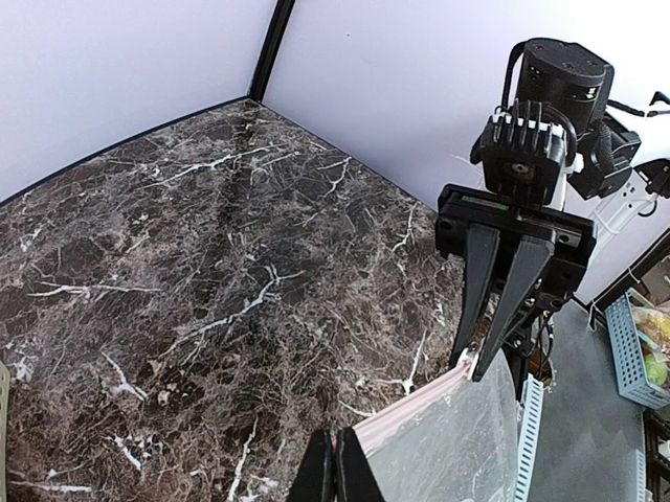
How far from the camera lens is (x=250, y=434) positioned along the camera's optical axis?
1.068 ft

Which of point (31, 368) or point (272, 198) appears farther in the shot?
point (272, 198)

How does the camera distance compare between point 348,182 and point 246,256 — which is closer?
point 246,256

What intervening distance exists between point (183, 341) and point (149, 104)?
1.522 feet

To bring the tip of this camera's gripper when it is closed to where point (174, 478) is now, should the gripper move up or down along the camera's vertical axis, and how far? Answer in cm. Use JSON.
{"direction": "down", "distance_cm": 15.5}

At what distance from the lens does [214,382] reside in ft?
1.14

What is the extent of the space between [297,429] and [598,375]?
0.65 meters

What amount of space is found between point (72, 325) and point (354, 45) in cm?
73.7

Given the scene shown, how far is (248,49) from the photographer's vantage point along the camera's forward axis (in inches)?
28.78

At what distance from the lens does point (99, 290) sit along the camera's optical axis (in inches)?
14.26

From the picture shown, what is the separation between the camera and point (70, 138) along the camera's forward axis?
457 mm

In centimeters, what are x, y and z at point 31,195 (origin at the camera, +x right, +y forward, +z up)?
(-43.2, 39.9, 8.5)

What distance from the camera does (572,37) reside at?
47.6 centimetres

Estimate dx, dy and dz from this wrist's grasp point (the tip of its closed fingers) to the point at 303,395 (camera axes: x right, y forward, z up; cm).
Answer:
(-2.8, 28.2, -10.3)

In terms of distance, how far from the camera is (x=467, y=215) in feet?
0.64

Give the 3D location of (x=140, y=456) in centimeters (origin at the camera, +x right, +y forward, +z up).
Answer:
(-17.4, 26.8, -19.1)

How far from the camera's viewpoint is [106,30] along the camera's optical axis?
396 mm

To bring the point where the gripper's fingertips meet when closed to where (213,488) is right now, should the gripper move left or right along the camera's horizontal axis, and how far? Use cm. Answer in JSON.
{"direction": "left", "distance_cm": 10.8}

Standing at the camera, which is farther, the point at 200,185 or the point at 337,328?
the point at 200,185

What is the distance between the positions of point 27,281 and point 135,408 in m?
0.21

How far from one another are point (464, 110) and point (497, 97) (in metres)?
0.08

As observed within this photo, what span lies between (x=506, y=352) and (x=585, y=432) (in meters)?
0.23

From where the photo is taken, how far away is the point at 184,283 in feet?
1.36

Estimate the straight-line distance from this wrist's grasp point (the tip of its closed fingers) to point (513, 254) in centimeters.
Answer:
15.6

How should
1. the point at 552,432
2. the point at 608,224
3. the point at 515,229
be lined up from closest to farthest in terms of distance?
the point at 515,229 < the point at 608,224 < the point at 552,432

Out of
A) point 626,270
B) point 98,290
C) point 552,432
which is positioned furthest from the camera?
point 626,270

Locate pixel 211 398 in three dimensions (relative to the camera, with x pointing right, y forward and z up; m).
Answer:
(-0.117, 0.336, -0.150)
